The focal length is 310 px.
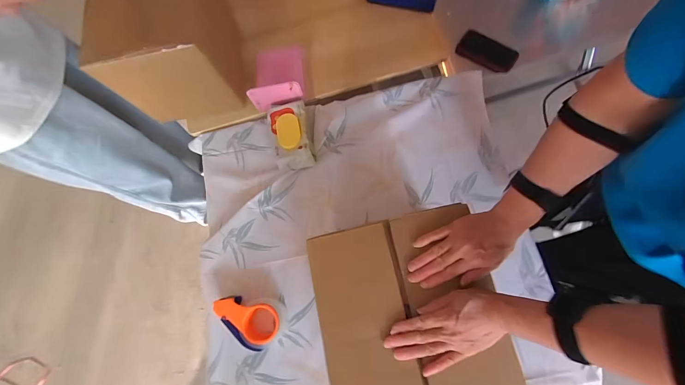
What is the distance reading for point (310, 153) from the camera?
755mm

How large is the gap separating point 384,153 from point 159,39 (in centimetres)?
64.5

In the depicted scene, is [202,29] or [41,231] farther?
[41,231]

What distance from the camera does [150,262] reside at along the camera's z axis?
1255 mm

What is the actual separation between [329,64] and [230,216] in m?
0.516

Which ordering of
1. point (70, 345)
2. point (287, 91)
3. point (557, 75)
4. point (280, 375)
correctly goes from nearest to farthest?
point (280, 375) → point (287, 91) → point (557, 75) → point (70, 345)

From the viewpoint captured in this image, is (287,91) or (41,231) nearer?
(287,91)

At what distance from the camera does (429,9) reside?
85.8 centimetres

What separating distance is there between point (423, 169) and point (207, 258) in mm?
578

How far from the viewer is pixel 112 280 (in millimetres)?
1231

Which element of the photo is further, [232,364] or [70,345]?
[70,345]

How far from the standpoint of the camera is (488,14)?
1087 millimetres

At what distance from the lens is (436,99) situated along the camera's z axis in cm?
79.2

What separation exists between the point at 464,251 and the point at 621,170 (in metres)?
0.204

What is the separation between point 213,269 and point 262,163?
0.299m

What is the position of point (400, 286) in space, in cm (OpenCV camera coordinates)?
(8.6, 13.9, 45.3)

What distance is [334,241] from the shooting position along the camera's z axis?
0.482 m

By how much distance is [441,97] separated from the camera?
793 millimetres

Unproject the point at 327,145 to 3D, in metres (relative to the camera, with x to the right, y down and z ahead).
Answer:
(-0.039, -0.124, 0.810)

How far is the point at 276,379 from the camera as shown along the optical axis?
671 mm

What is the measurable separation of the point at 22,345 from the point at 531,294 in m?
1.737

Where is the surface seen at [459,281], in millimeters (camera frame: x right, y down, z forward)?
(169, 130, 444)

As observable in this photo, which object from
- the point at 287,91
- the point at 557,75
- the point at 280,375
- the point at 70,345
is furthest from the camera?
the point at 70,345
